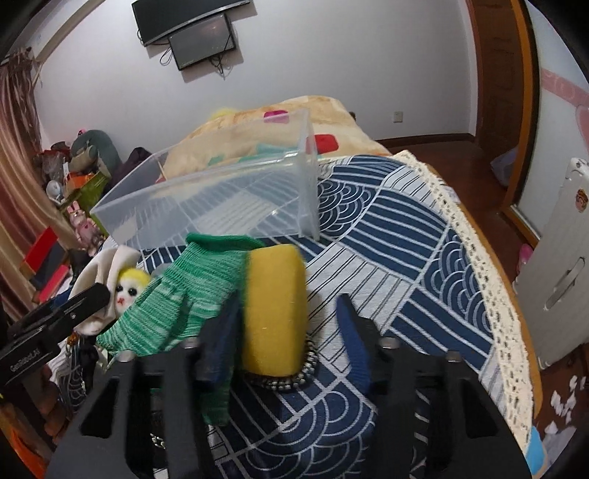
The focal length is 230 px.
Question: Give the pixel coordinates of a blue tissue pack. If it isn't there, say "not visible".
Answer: not visible

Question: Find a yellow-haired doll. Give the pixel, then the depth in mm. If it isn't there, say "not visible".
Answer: [128, 287], 145 millimeters

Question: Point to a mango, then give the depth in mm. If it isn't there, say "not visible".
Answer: not visible

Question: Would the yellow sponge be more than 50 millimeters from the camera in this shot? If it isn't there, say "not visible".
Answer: yep

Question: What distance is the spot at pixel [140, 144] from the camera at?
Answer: approx. 1347 millimeters

